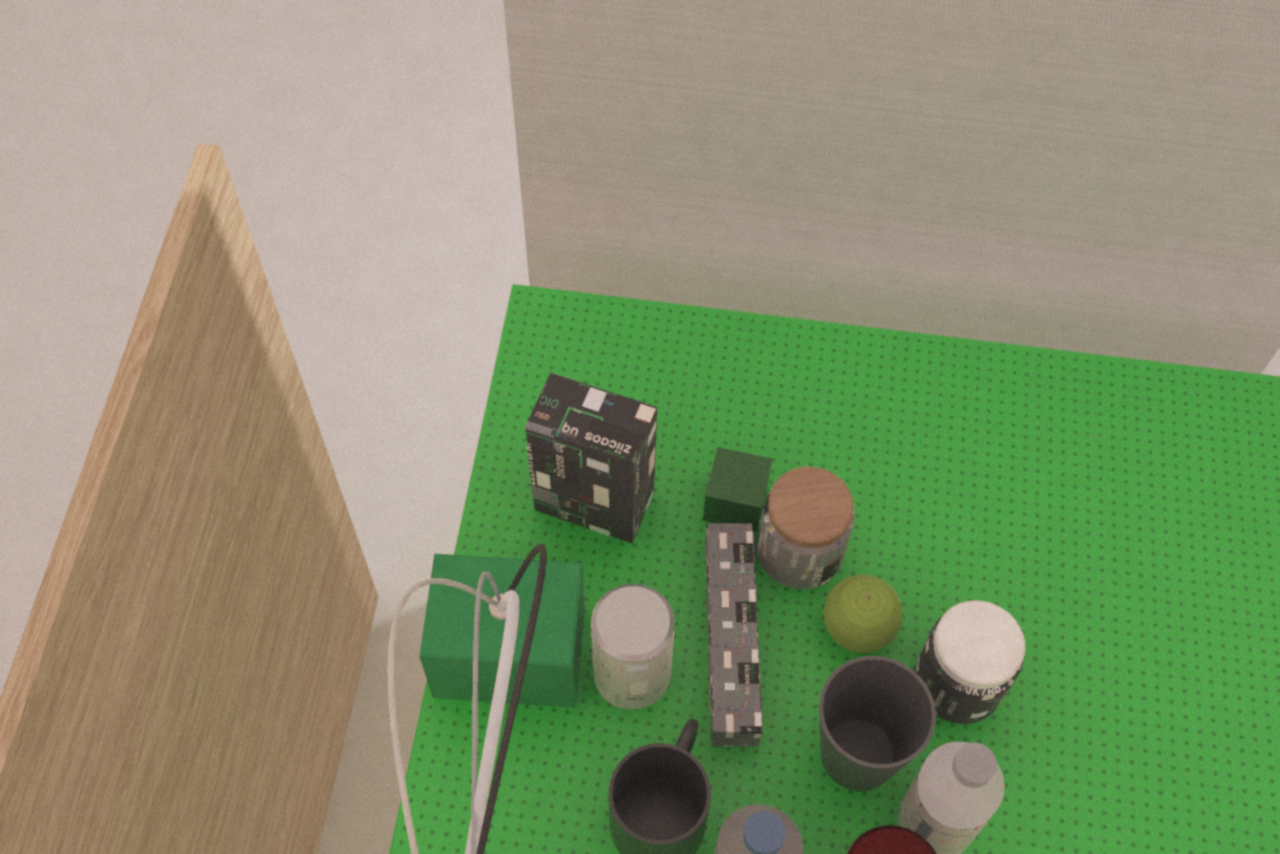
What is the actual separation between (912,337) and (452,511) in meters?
1.084

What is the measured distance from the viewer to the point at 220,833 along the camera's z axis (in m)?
1.666

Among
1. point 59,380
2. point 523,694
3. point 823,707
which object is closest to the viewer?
point 823,707

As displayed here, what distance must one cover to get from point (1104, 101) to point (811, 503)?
1.433ft

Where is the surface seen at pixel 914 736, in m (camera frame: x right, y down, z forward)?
(0.219, 0.247, 1.222)

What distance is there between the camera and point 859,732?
1.286 metres

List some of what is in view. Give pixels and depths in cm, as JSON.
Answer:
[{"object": "can", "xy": [632, 646], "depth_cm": 119.7}, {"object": "mug", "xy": [660, 798], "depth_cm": 125.7}]

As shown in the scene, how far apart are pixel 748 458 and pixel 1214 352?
596 millimetres

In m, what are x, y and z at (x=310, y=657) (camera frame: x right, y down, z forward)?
(-0.421, 0.294, 1.957)

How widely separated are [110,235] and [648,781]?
176.8 centimetres

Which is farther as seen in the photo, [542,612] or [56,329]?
[56,329]

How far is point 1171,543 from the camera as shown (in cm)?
138.0

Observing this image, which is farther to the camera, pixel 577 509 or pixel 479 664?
pixel 577 509

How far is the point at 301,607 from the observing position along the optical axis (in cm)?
188.3

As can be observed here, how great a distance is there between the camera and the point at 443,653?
121.2 centimetres

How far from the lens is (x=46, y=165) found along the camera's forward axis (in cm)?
271.3

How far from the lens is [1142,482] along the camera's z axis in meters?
1.410

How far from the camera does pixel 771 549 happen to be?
1.312 m
